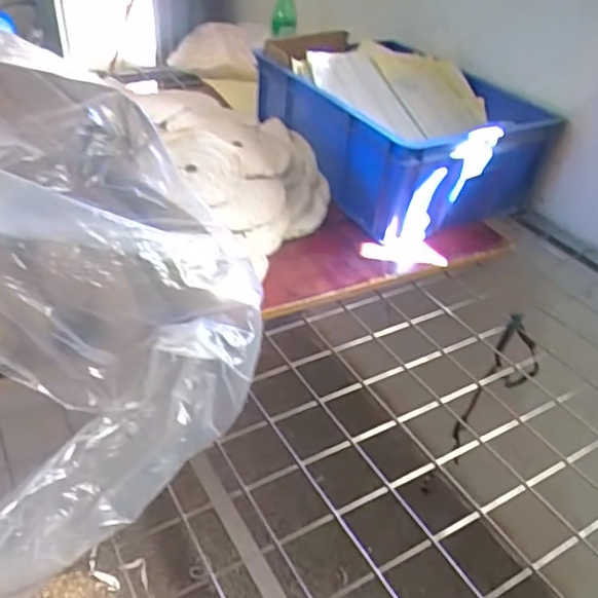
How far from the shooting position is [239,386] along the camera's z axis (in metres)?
0.610

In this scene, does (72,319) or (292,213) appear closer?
(72,319)

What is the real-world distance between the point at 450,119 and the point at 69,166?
2.127 ft

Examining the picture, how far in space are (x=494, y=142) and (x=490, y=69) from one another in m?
0.550

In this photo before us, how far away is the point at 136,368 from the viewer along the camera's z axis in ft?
1.986

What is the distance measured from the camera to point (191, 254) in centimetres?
61.5

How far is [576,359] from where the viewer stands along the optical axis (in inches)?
30.93

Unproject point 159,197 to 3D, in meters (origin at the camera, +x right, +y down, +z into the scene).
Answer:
(-0.163, -0.119, 0.699)

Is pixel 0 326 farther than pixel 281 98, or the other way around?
pixel 281 98

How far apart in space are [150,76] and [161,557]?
120.5cm

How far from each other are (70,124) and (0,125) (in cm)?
7.0

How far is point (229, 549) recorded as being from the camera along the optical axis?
1288 millimetres

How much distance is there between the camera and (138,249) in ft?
1.851

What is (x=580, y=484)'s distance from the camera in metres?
0.625

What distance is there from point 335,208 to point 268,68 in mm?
271

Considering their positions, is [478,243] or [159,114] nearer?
[478,243]

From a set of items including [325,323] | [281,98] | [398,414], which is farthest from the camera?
[281,98]

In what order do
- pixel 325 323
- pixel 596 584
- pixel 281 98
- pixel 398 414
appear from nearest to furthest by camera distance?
pixel 596 584, pixel 398 414, pixel 325 323, pixel 281 98

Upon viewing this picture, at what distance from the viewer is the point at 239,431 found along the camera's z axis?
0.656 m

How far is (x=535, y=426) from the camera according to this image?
682mm

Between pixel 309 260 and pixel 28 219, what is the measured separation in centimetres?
41.6

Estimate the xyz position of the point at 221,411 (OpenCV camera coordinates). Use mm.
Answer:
(-80, 116, 613)

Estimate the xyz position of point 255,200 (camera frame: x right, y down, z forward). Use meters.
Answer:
(-0.067, -0.150, 0.910)
